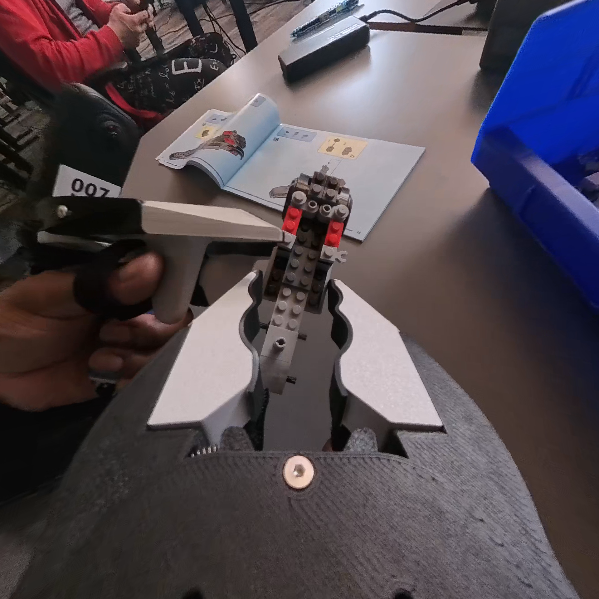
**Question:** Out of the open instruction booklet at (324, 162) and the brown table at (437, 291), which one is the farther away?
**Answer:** The open instruction booklet is farther.

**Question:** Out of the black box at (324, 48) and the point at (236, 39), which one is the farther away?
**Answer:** The point at (236, 39) is farther.

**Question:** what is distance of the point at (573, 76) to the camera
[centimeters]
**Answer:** That's 15.7 cm.

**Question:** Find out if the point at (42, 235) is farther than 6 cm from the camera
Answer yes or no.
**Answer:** yes

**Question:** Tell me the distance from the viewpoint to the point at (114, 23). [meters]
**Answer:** Its depth is about 0.858 m.

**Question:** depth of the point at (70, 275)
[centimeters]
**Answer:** Roughly 12.7 cm from the viewpoint.

